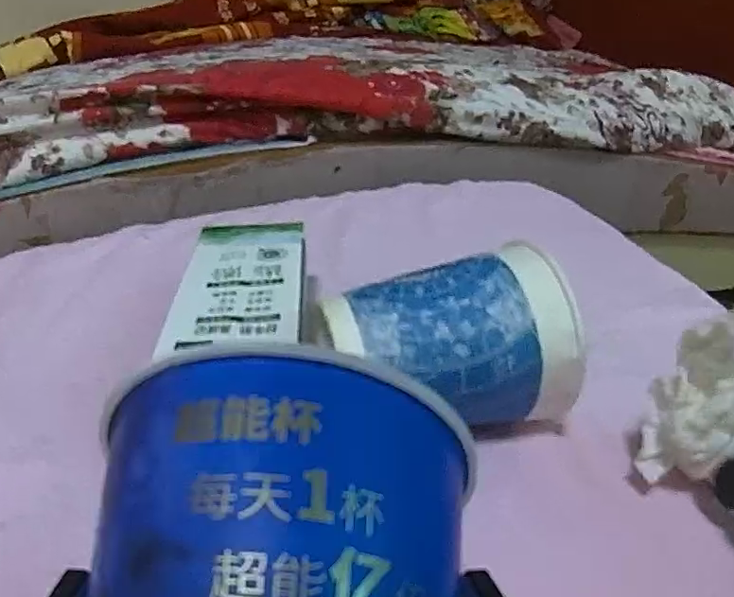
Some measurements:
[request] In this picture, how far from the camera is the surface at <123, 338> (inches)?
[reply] 10.7 in
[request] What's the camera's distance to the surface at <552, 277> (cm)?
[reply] 20.0 cm
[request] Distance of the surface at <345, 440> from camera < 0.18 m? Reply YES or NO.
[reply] YES
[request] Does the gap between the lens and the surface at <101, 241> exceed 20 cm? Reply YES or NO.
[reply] YES
